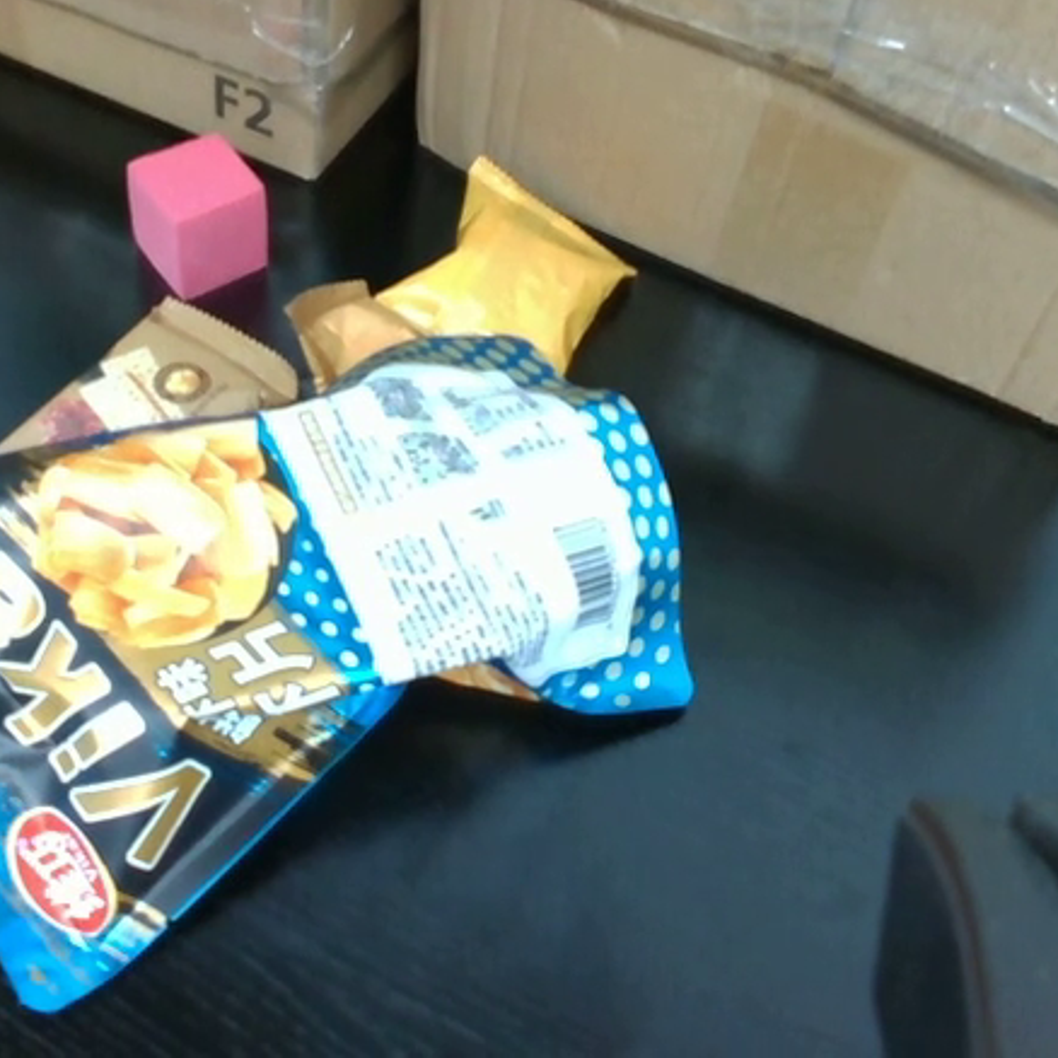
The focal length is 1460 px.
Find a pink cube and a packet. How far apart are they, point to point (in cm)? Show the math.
Pink cube: at (194, 199), depth ~ 51.5 cm
Packet: at (124, 641), depth ~ 39.1 cm
Gap in the image plane ~ 14.4 cm
Depth gap = 51.5 - 39.1 = 12.4 cm
Distance = sqrt(gap in the image plane**2 + depth gap**2) = sqrt(14.4**2 + 12.4**2) = 19.0 cm
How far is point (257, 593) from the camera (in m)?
0.398
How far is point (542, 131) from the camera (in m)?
0.548
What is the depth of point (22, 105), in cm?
59.0
